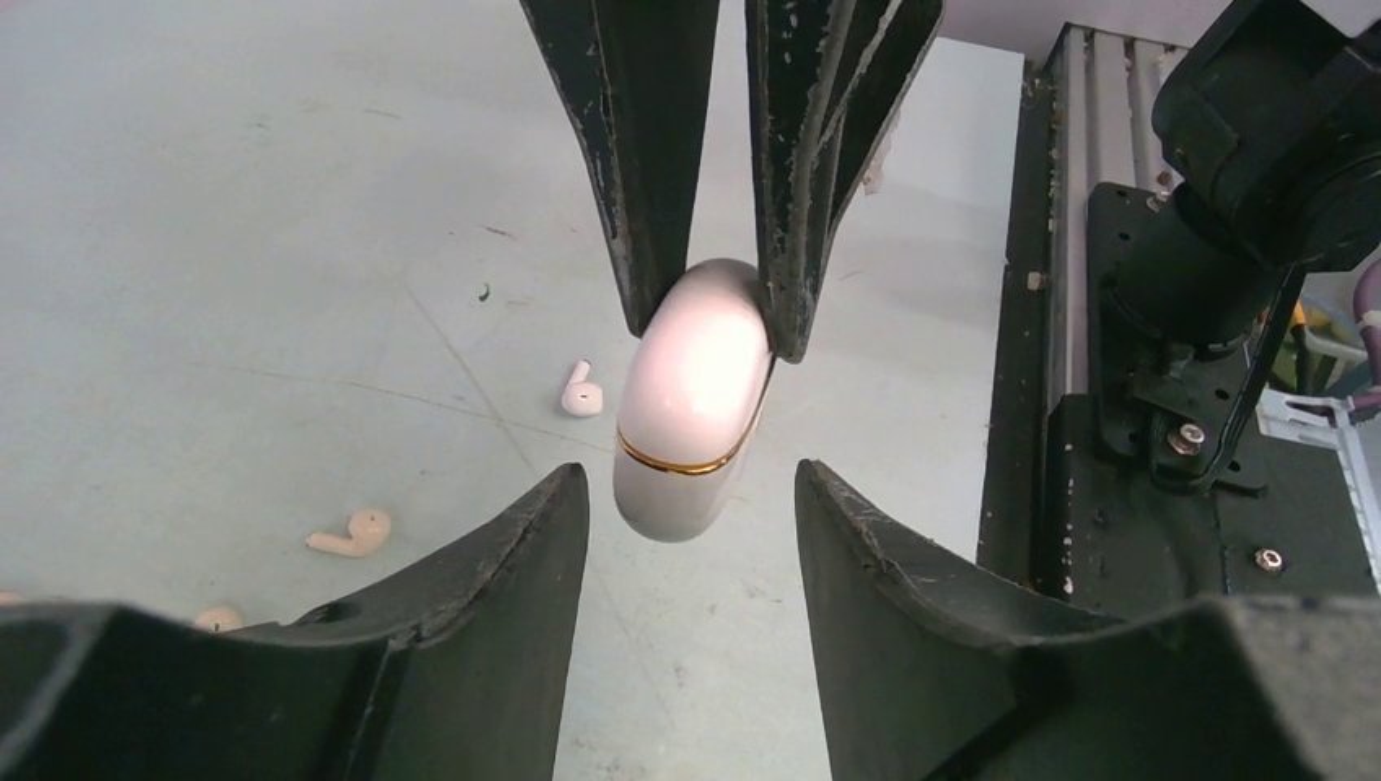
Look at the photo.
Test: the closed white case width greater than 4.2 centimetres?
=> Nope
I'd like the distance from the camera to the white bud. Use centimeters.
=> 31.6 centimetres
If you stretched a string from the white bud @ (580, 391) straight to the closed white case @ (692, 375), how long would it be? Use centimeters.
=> 20.4 centimetres
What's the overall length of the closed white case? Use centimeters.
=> 5.4 centimetres
